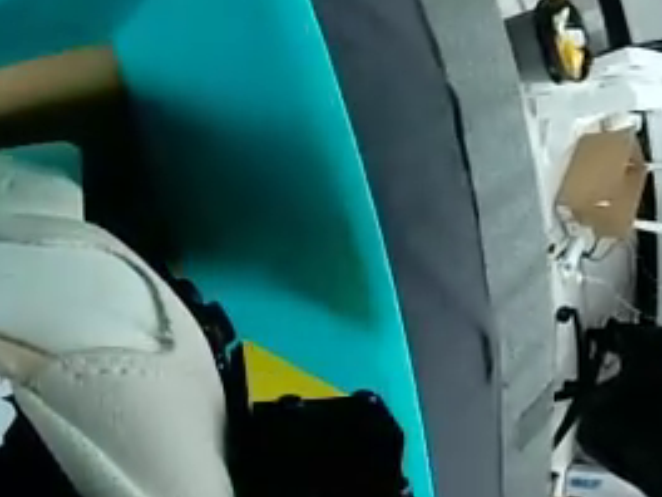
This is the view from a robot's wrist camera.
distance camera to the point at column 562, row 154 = 190 cm
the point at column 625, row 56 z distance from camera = 145 cm
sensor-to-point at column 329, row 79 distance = 12 cm
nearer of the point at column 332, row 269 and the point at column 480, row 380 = the point at column 332, row 269
